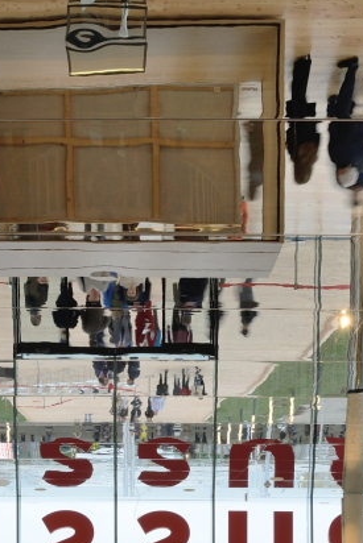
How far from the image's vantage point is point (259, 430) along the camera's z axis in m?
15.7

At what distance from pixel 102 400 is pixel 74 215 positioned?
8122mm

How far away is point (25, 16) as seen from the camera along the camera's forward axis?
6.67 metres

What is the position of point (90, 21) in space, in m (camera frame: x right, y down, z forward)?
(-0.52, -1.41, 6.54)

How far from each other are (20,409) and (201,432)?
8.41 feet

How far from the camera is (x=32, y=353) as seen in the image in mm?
13817

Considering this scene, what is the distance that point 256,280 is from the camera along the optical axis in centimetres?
1142

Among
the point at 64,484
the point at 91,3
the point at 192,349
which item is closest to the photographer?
the point at 91,3

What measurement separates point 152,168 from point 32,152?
77 centimetres

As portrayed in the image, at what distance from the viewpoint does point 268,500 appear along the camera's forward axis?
16584 mm

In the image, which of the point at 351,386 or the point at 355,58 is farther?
the point at 351,386

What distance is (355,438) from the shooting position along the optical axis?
49.3 feet

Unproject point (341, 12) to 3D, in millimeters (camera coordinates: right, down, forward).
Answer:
(917, -1491, 6791)

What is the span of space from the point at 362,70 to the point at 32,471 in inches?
405

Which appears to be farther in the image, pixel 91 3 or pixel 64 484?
pixel 64 484

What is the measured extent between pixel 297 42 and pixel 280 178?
1.15m

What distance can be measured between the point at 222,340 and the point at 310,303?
1.74 metres

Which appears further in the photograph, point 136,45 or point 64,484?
point 64,484

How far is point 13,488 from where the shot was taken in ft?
53.5

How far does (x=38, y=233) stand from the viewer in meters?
8.15

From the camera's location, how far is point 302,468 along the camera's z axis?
53.0 feet

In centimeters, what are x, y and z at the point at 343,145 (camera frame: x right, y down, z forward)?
(117, -91, 847)

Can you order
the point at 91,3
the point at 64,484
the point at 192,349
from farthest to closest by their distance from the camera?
the point at 64,484 > the point at 192,349 > the point at 91,3
